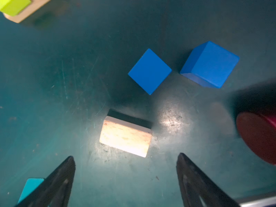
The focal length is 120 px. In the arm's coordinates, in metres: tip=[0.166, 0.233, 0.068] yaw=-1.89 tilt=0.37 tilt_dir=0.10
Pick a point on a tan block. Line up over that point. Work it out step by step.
Tan block: pixel (125, 136)
Spot straight below the gripper: (127, 135)
Offset right in the picture ~ -0.003 m
Offset up in the picture ~ -0.002 m
Picture right, in the arm's axes = (cos(yaw), sin(yaw)) = (cos(-1.89), sin(-1.89)) = (-0.314, -0.949)
Picture up, in the arm's axes = (-sin(yaw), cos(yaw)) = (0.949, -0.314)
Move = offset right * picture right + offset up * picture up = -0.003 * (-0.314, -0.949) + (-0.002) * (0.949, -0.314) = (-0.001, 0.003) m
Goal = tip + move = (0.166, 0.233) + (-0.001, 0.003) = (0.165, 0.236) m
Distance to move = sqrt((-0.001)**2 + 0.003**2) = 0.003 m
Lined up before the move (within 0.02 m)? 0.003 < 0.02, so yes
